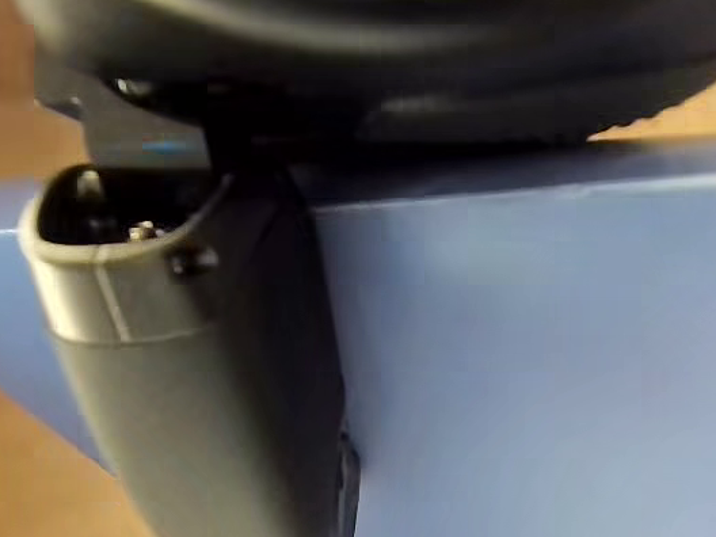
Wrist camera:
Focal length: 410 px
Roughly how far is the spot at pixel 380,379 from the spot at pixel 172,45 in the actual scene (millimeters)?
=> 62 mm
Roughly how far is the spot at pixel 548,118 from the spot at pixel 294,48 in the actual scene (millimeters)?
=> 37 mm
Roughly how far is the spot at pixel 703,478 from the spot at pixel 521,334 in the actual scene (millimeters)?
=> 50 mm
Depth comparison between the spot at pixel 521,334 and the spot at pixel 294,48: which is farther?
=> the spot at pixel 521,334
